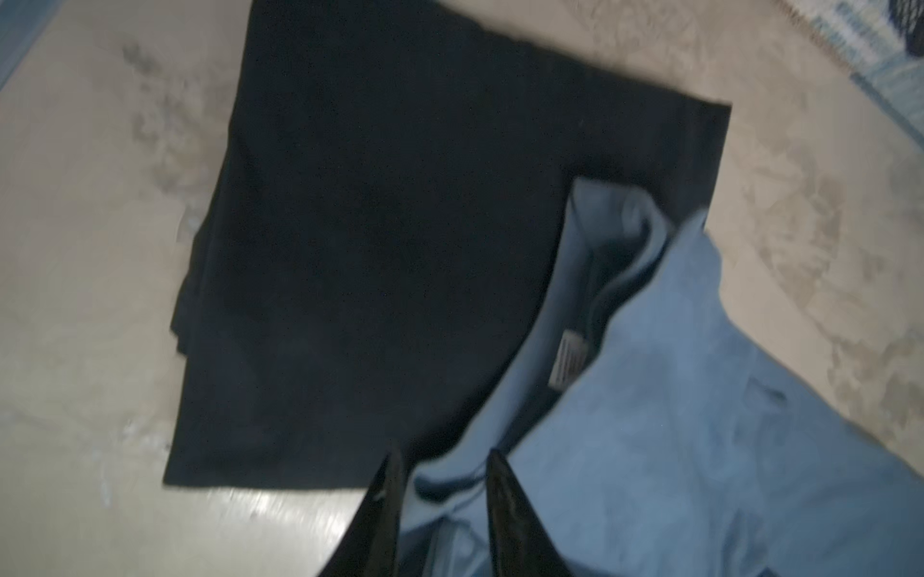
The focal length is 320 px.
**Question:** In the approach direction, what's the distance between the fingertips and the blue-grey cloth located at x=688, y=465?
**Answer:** about 5.9 cm

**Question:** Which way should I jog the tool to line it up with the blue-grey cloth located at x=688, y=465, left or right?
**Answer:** right

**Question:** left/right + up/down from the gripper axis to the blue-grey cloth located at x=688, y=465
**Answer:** right: 14.3 cm; down: 8.7 cm

